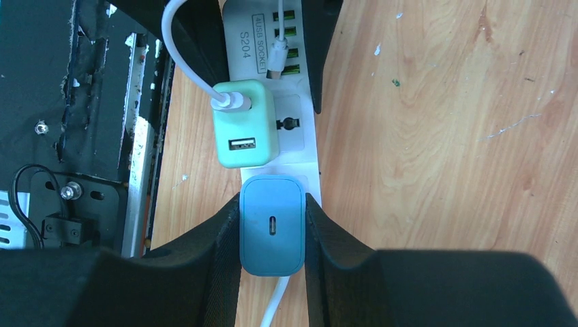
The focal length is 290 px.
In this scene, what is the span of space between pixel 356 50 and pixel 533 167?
0.484 feet

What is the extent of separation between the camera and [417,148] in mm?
205

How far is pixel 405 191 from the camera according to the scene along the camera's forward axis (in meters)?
0.209

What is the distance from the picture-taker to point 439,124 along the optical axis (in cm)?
20.2

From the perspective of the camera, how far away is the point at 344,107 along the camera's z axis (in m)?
0.204

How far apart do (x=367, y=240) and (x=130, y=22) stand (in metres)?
0.231

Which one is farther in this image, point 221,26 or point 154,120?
point 154,120

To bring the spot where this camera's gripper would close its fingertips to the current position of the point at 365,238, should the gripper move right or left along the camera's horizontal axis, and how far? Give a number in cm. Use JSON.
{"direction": "right", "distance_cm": 6.4}

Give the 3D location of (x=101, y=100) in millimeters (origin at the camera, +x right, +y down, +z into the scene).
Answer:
(-137, -45, 215)

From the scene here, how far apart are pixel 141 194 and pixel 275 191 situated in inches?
5.92

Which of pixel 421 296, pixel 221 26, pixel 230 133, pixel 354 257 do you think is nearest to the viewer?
pixel 421 296

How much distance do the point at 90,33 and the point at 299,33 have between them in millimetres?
153

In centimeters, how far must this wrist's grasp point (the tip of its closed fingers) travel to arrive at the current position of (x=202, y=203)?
9.1

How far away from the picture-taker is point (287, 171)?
18.0cm

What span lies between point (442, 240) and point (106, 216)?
0.826 ft

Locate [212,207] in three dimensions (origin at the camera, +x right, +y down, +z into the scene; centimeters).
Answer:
(-5.6, 3.4, 22.0)

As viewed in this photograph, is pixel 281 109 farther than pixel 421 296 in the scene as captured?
Yes

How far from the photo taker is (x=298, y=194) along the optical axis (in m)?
0.121

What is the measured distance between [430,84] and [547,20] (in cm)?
8.2

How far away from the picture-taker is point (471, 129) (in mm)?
201

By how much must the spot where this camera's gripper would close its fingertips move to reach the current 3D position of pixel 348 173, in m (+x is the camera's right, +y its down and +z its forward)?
(0.050, -0.011, 0.061)

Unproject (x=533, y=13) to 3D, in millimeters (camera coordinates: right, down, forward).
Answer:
(160, -96, 189)

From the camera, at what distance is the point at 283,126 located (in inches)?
6.97

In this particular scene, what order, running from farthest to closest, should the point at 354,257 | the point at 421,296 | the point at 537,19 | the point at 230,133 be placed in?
1. the point at 537,19
2. the point at 230,133
3. the point at 354,257
4. the point at 421,296

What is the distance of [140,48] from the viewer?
209 mm

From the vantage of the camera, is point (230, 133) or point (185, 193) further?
point (185, 193)

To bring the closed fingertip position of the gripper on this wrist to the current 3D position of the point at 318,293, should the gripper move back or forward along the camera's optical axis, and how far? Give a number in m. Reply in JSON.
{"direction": "back", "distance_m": 0.061}
